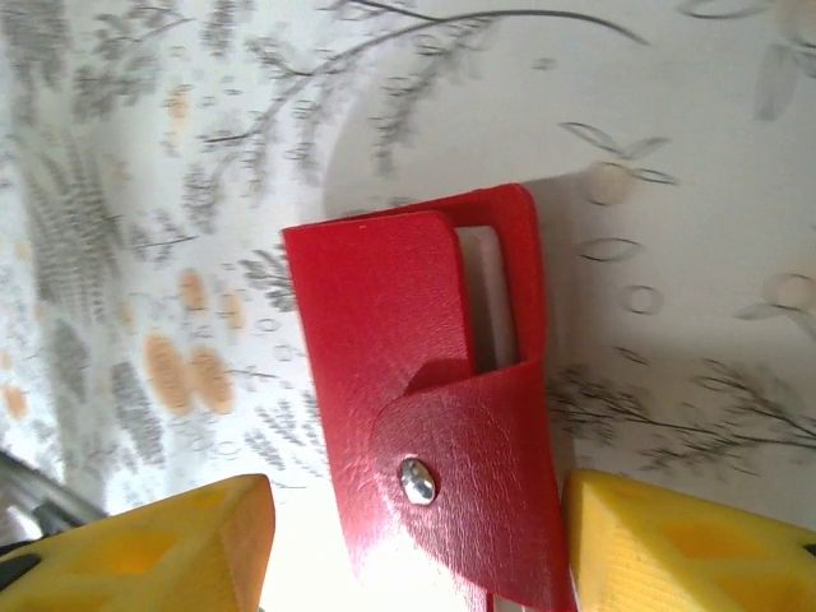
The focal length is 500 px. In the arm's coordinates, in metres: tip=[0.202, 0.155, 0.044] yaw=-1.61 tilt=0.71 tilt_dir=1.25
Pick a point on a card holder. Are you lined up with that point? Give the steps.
Card holder: at (406, 398)
Spot straight below the gripper: (440, 477)
Offset right in the image ≈ -0.010 m
Offset up in the image ≈ 0.014 m
Image right, in the arm's axes = (cos(yaw), sin(yaw)) = (cos(-1.61), sin(-1.61)) = (-0.039, -0.999)
Image up, in the arm's axes = (-sin(yaw), cos(yaw)) = (0.999, -0.039)
Move = offset right × image right + offset up × image up = -0.010 × (-0.039, -0.999) + 0.014 × (0.999, -0.039) = (0.014, 0.009) m
Goal = tip + move = (0.202, 0.155) + (0.014, 0.009) = (0.216, 0.164) m
Distance to move = √(0.014² + 0.009²) = 0.017 m
Lined up (within 0.02 m)? 0.017 < 0.02, so yes
